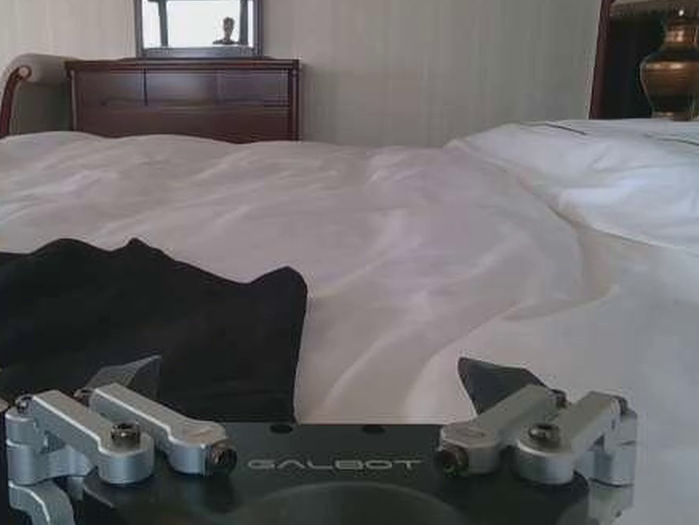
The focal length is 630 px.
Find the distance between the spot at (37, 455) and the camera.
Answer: 16.1 centimetres
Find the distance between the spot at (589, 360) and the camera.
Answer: 35.6 centimetres
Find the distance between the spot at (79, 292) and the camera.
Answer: 42.1 centimetres
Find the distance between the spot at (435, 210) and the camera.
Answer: 72.6 centimetres
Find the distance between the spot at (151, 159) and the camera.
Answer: 107.1 centimetres
